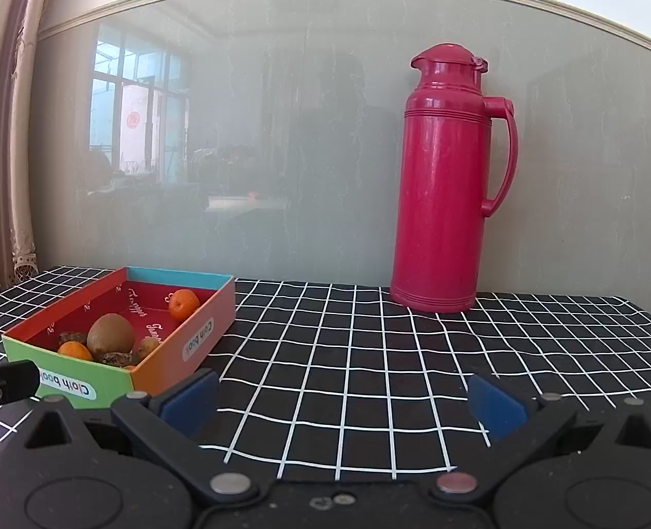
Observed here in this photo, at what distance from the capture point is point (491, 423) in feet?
0.335

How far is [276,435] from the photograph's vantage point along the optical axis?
0.272m

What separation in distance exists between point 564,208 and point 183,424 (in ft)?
2.262

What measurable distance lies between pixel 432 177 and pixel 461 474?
18.95 inches

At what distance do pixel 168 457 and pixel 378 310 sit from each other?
0.478 metres

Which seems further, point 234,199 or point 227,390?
point 234,199

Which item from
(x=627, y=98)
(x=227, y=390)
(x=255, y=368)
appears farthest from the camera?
(x=627, y=98)

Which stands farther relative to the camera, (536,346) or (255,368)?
(536,346)

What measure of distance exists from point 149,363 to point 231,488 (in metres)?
0.241

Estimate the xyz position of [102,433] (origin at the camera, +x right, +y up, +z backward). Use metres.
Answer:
(-0.054, -0.039, -0.074)

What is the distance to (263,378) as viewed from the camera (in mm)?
351

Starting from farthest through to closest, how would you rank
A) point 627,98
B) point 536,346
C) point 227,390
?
point 627,98 > point 536,346 > point 227,390

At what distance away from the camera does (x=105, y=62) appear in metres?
0.609

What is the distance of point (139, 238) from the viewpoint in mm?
688

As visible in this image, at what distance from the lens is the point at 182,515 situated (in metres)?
0.046

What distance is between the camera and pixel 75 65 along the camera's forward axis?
61.3 centimetres

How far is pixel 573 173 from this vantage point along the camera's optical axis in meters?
0.568

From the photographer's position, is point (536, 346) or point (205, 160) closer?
point (536, 346)

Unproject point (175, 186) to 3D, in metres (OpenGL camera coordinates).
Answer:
(-0.275, 0.143, -0.657)

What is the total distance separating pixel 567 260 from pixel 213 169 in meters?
0.659

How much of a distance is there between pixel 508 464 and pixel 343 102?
61.7 centimetres

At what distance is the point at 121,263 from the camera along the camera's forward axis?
0.704 m

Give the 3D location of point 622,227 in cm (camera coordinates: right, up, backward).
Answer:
(56.8, 8.0, -57.4)
